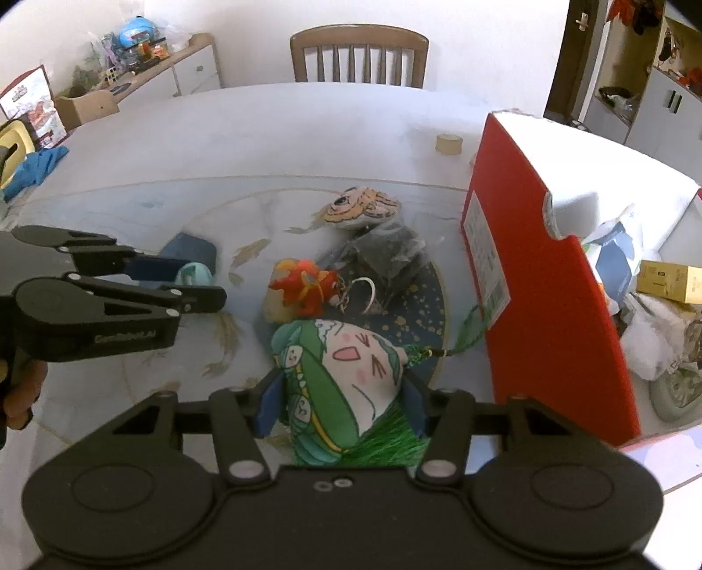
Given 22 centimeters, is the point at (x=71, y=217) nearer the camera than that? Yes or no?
No.
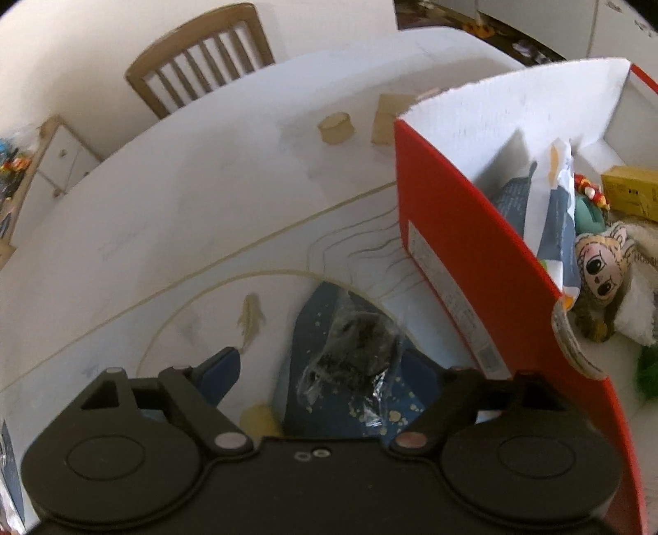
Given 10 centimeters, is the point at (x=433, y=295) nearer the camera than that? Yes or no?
No.
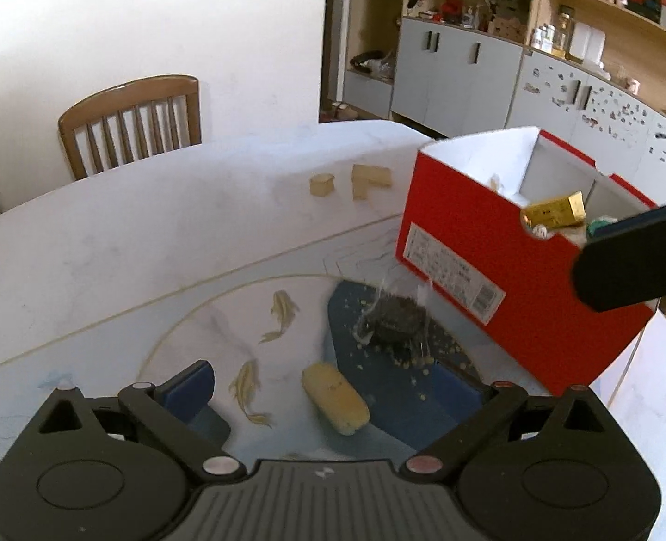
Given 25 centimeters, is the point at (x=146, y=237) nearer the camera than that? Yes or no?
No.
